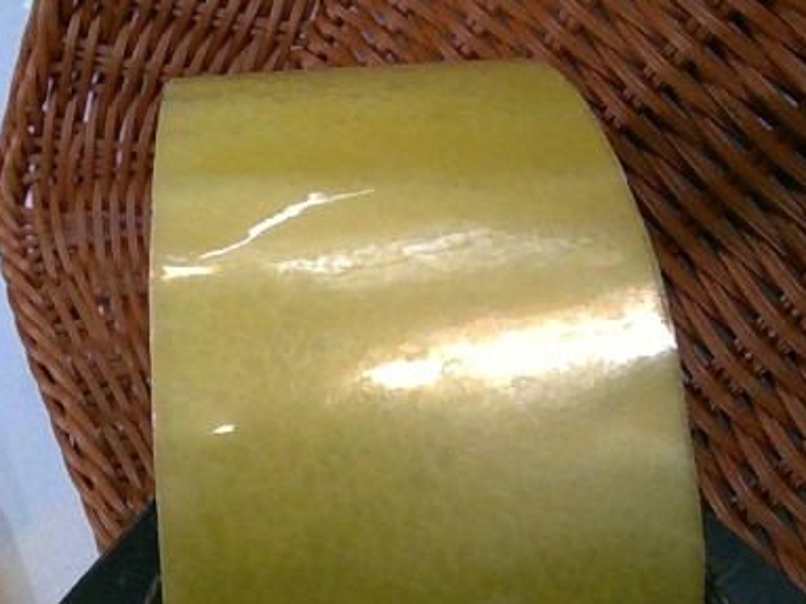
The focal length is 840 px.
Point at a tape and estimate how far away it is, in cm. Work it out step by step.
Position in the image: (430, 501)
Edge pixels: (157, 445), (684, 420)
Span in the image = sqrt((684 - 157)**2 + (445 - 420)**2) = 528 px
True span ~ 4.6 cm
Depth = focal length * true span / span in the image = 840 * 4.6 / 528 = 7.3 cm
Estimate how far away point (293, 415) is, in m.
0.070
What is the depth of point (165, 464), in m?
0.069
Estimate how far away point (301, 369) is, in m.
0.071
